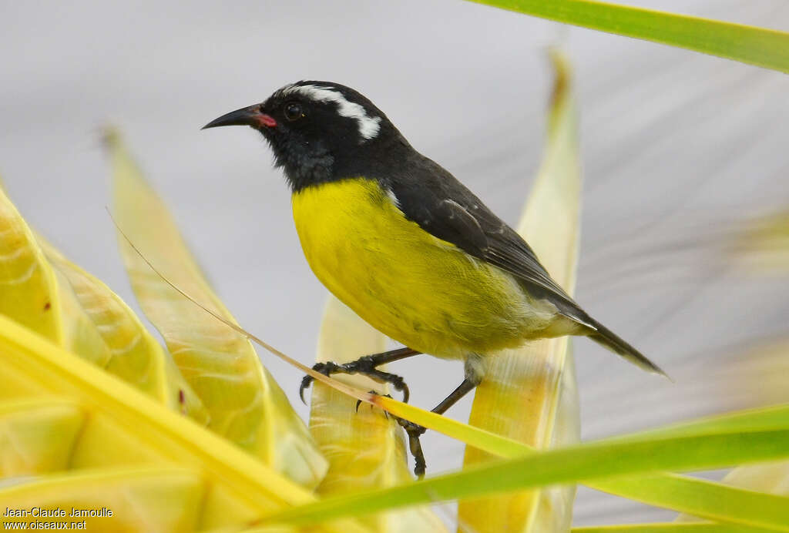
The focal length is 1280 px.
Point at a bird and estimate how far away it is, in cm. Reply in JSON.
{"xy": [407, 241], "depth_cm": 25.4}
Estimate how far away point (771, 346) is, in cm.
17.4
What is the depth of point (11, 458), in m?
0.148
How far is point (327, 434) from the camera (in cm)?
17.9
